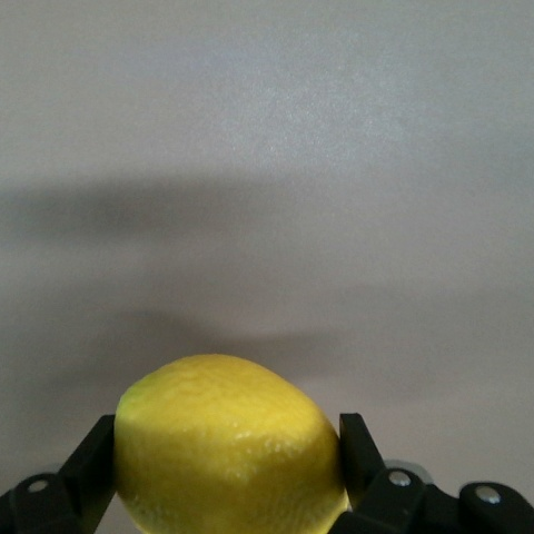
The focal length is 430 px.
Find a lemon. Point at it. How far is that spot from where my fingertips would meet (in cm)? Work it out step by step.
Where the fingertips would meet: at (232, 425), depth ≈ 16.4 cm
Lemon: at (227, 451), depth ≈ 12.1 cm
Forward = object depth - fingertip depth = 12.1 - 16.4 = -4.3 cm
Right of the fingertips ≈ 0.1 cm
Down from the fingertips ≈ -0.8 cm
Straight-line distance = √(forward² + right² + down²) = √((-4.3)² + 0.1² + (-0.8)²) = 4.4 cm
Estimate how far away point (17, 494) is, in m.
0.104
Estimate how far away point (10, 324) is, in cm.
21.8
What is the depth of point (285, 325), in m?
0.224
